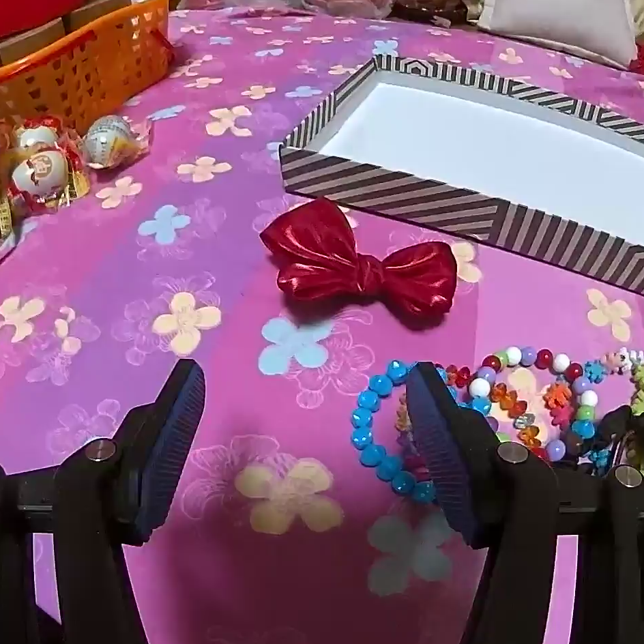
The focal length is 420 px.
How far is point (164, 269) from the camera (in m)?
0.251
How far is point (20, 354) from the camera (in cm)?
20.9
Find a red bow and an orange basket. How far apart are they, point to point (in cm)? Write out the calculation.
Red bow: at (310, 241), depth ≈ 22.1 cm
Orange basket: at (79, 78), depth ≈ 36.1 cm
Gap in the image plane ≈ 30.1 cm
Depth gap = 36.1 − 22.1 = 14.0 cm
Straight-line distance = √(gap in the image plane² + depth gap²) = √(30.1² + 14.0²) = 33.2 cm
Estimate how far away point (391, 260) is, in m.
0.228
